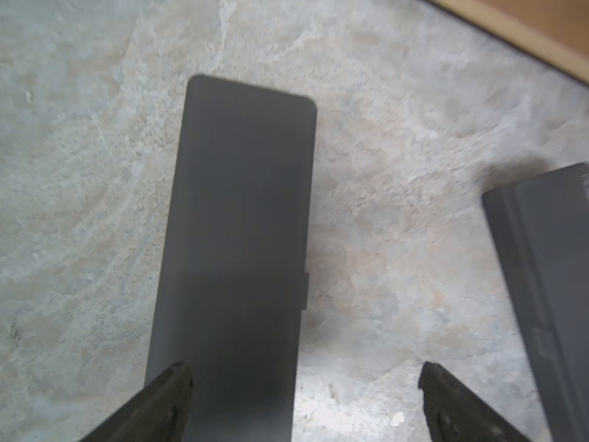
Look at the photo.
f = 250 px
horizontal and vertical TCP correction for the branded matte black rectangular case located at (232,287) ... 36 millimetres left, 11 millimetres up
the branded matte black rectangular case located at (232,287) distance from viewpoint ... 119 millimetres
